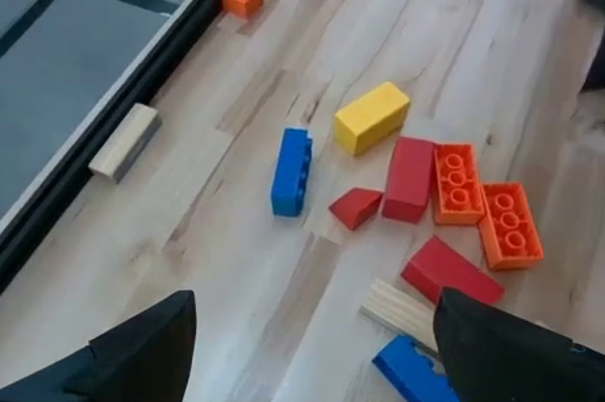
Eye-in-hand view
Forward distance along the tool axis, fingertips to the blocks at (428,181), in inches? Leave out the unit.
8.8
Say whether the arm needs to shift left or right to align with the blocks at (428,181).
right
